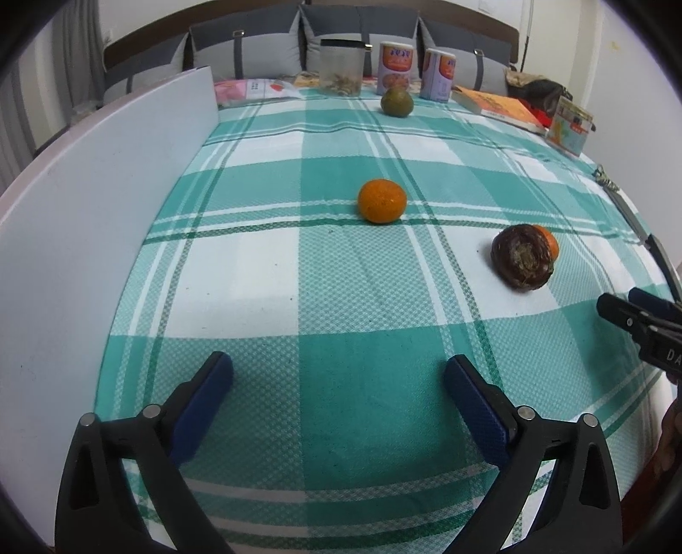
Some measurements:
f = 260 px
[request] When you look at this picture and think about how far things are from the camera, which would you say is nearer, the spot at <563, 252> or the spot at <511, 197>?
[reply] The spot at <563, 252> is closer.
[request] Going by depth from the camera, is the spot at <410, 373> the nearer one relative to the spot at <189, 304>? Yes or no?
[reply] Yes
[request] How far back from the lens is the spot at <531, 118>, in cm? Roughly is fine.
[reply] The camera is 41 centimeters from the spot at <531, 118>.
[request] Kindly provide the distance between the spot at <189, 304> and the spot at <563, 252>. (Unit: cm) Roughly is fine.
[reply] approx 28 centimeters
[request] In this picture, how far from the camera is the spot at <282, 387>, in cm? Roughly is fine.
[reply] 11 centimeters.
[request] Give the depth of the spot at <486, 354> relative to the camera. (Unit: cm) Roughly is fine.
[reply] It's roughly 11 centimeters from the lens.
